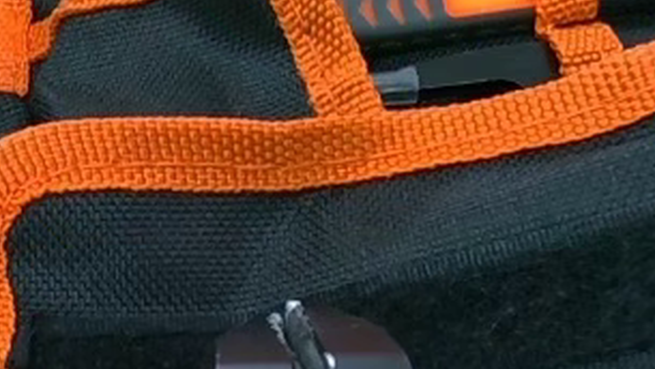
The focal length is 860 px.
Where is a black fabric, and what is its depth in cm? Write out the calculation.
Pixel: (209, 41)
Opposite edges: (54, 45), (286, 45)
Apparent size = 286 - 54 = 232 px
Actual size ≈ 3.9 cm
Depth = focal length · actual size / apparent size = 860 · 3.9 / 232 = 14.5 cm
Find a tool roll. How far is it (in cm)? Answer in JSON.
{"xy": [495, 63], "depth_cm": 13.1}
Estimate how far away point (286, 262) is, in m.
0.113
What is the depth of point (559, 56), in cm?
12.9
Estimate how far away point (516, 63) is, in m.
0.131
